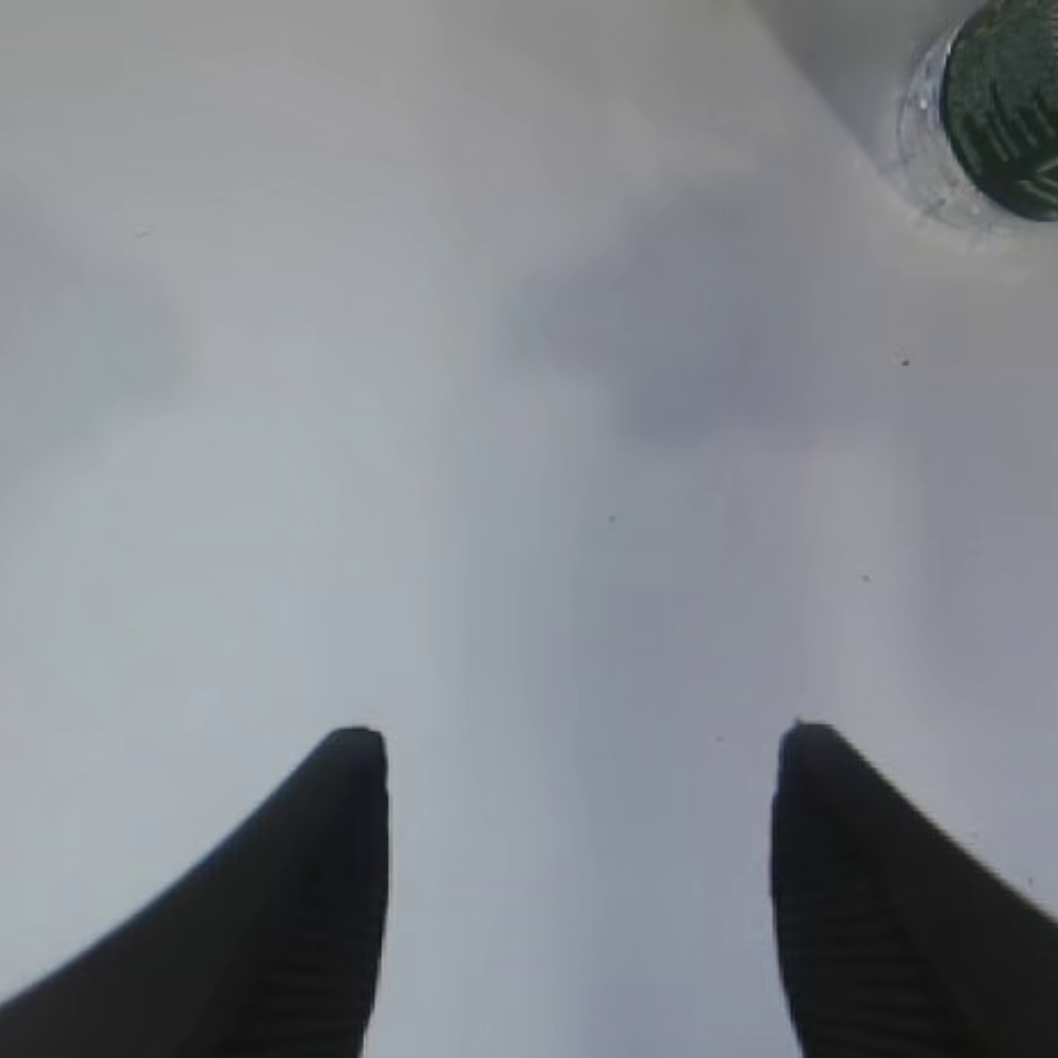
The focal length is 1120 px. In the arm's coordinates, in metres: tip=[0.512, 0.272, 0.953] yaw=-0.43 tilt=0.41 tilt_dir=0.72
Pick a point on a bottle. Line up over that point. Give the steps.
Bottle: pixel (1052, 108)
Where the gripper would land: (456, 637)
Error right in the image ≈ 0.125 m
Error up in the image ≈ 0.121 m
Image right, in the arm's axes = (cos(yaw), sin(yaw)) = (cos(-0.43), sin(-0.43)) = (0.909, -0.417)
Image up, in the arm's axes = (-sin(yaw), cos(yaw)) = (0.417, 0.909)
Move = error right · image right + error up · image up = 0.125 · (0.909, -0.417) + 0.121 · (0.417, 0.909) = (0.164, 0.058) m
New position = tip + move = (0.512, 0.272) + (0.164, 0.058) = (0.676, 0.330) m
Length of the move = √(0.164² + 0.058²) = 0.174 m
Lined up before moving (within 0.02 m)? 0.174 ≥ 0.02, so no
